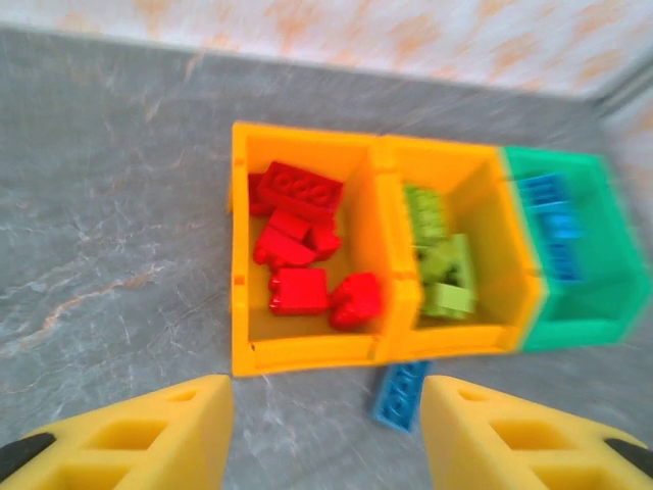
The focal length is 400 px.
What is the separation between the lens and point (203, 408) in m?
0.074

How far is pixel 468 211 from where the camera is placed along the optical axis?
39.5cm

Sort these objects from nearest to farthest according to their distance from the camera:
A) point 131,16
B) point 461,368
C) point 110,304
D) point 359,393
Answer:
point 110,304, point 359,393, point 461,368, point 131,16

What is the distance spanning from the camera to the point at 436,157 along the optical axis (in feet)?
1.165

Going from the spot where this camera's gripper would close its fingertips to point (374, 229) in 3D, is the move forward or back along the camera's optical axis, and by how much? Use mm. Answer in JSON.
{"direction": "forward", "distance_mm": 224}

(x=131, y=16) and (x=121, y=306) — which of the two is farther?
(x=131, y=16)

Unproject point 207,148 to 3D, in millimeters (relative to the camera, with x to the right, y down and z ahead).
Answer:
(-107, -92, 377)

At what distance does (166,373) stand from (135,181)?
165 millimetres

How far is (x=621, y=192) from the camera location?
1.684 feet

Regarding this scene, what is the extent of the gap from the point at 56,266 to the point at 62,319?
0.136ft

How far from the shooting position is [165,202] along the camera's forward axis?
34.6 cm

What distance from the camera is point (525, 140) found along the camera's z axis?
1.645 ft

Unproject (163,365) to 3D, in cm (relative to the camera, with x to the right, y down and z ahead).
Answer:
(-11.8, 9.0, 29.9)

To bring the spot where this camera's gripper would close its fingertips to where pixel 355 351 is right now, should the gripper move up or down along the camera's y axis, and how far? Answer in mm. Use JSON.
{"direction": "down", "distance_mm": 44}

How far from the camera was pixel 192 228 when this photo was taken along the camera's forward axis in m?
0.344

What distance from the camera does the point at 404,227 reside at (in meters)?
0.305

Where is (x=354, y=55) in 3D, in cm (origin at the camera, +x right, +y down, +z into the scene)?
(3.9, -22.7, 47.7)

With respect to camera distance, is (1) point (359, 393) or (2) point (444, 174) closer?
(1) point (359, 393)

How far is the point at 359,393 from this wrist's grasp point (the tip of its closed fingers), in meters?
0.253

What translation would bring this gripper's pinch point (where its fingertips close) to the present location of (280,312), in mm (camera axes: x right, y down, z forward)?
(-34, 18, 224)

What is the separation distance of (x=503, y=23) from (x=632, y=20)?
16.6 cm

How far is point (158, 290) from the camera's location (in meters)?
0.318

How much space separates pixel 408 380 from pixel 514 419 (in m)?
0.264

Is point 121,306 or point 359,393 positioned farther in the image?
point 359,393

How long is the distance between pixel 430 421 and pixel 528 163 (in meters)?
0.360

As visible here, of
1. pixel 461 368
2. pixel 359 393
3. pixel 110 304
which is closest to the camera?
pixel 110 304

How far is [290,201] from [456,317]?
0.169 metres
